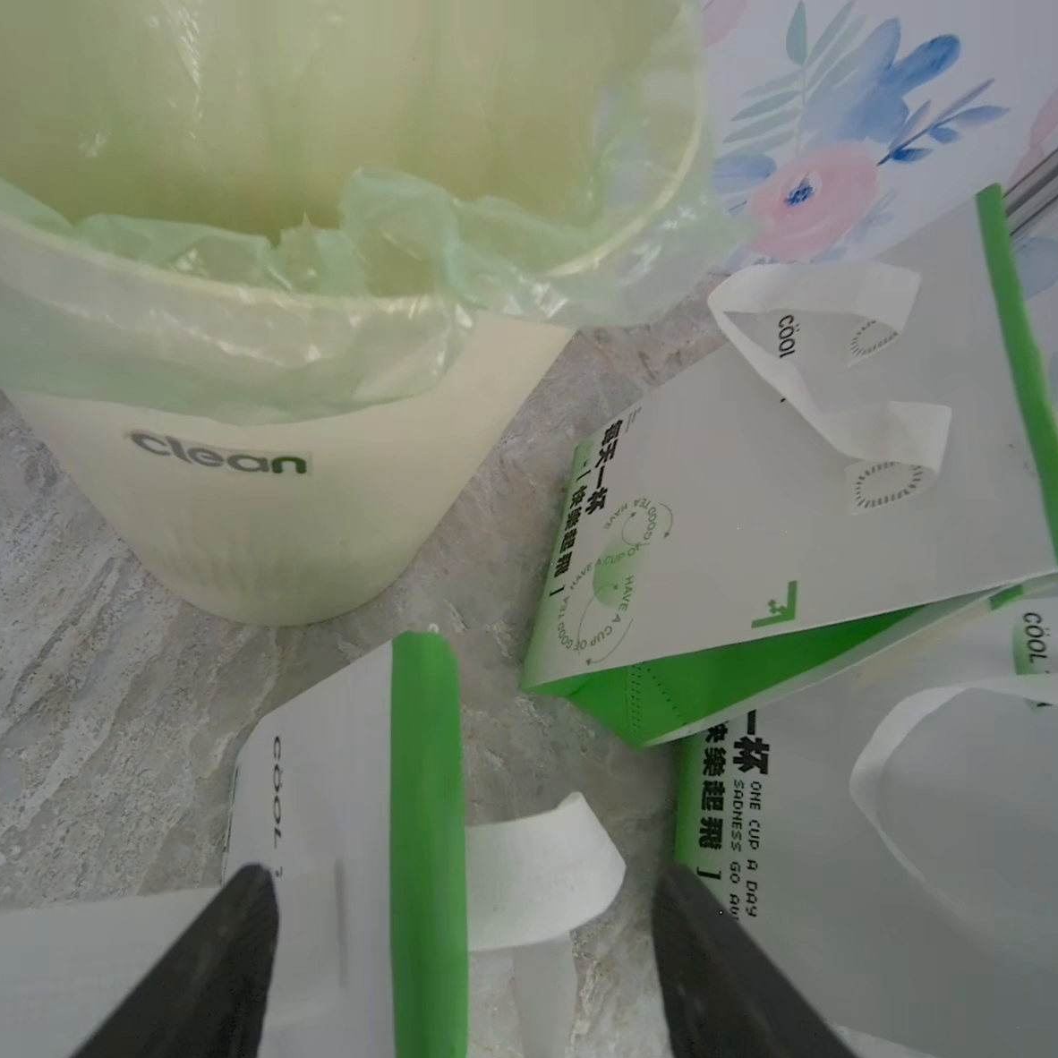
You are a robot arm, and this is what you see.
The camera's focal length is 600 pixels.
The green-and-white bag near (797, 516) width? 25.5 centimetres, roughly.
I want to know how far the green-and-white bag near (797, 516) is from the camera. I'd say 26.5 centimetres.
